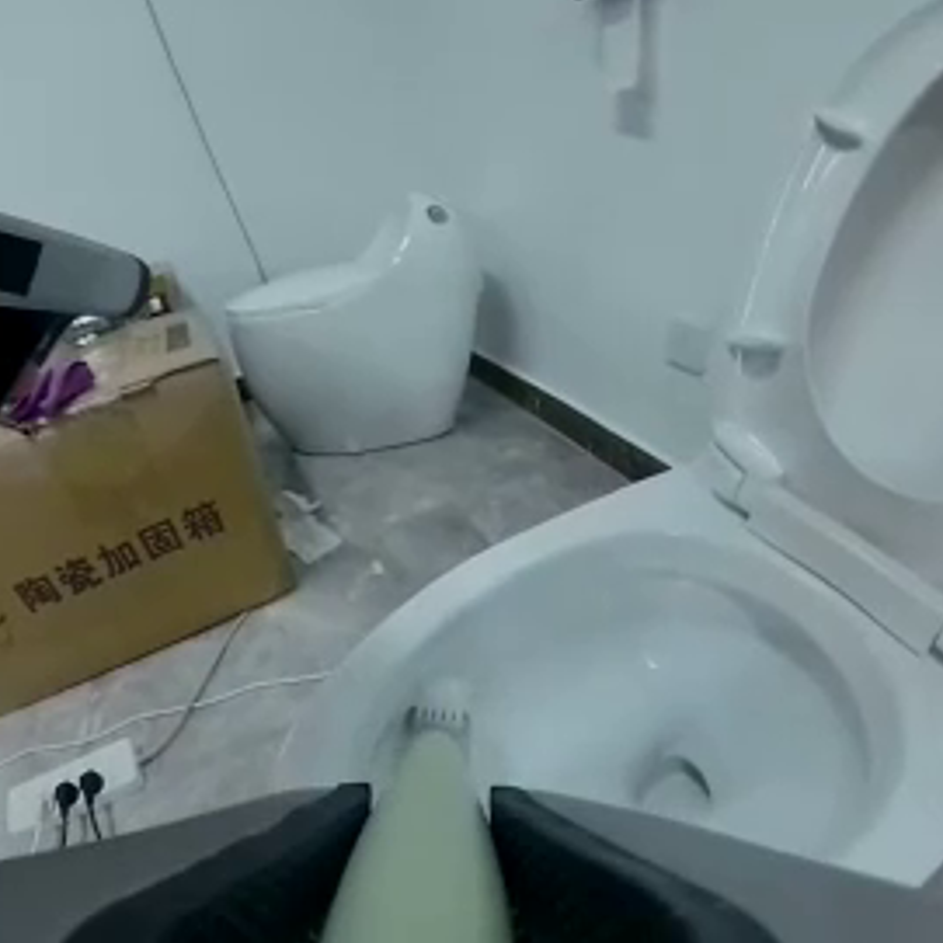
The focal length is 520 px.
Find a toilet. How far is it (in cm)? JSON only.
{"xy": [353, 356], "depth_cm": 121.5}
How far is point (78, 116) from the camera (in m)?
1.146
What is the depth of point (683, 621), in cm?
47.2
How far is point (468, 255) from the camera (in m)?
1.167
